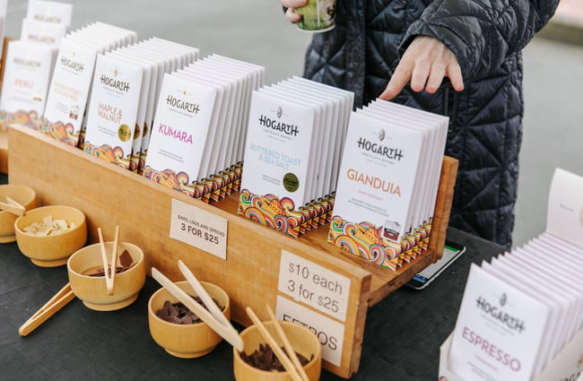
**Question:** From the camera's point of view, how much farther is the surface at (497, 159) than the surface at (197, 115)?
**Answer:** approx. 39.1cm

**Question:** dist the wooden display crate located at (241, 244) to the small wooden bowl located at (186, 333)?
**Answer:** approx. 12.5cm

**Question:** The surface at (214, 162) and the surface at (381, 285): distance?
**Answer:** approx. 27.4cm

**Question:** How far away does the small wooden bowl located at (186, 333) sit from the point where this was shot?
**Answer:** approx. 107.8cm

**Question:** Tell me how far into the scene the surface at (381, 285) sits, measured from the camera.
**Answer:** approx. 108.3cm

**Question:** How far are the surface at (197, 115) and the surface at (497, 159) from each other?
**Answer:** approx. 59.7cm

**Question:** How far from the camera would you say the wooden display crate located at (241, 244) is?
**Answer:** approx. 113.1cm

